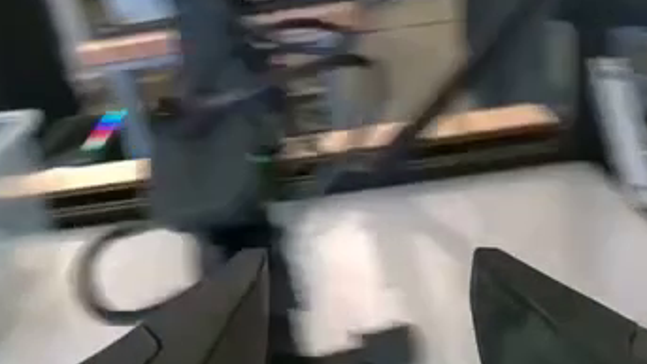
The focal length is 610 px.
Distance of the surface at (412, 208) relative to the surface at (446, 268) in cm? Digits only. -> 11.0
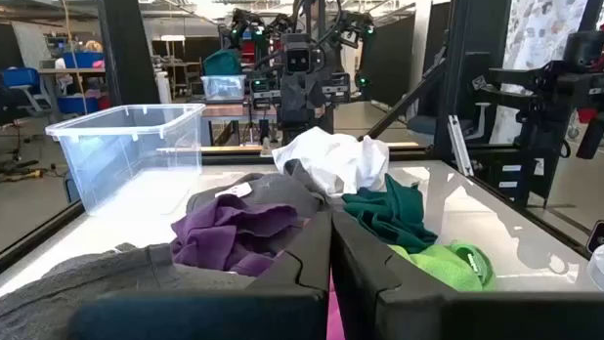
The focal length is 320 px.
Distance of the surface at (495, 226) relative to the surface at (110, 66) in cm? Digits only. -> 335.8
